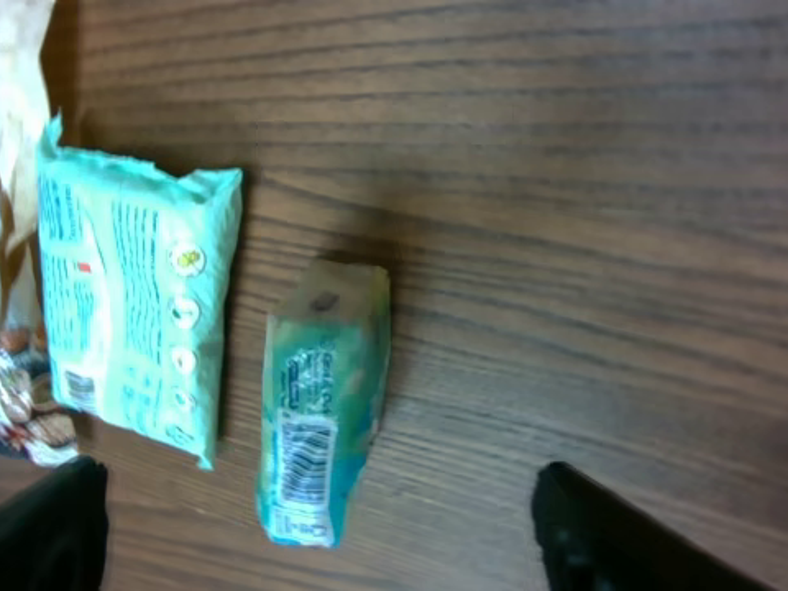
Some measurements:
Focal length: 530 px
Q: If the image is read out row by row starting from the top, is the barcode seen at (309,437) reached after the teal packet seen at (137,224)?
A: yes
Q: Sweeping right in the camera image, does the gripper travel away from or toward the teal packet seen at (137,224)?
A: away from
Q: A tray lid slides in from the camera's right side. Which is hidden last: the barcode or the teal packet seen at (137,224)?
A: the teal packet
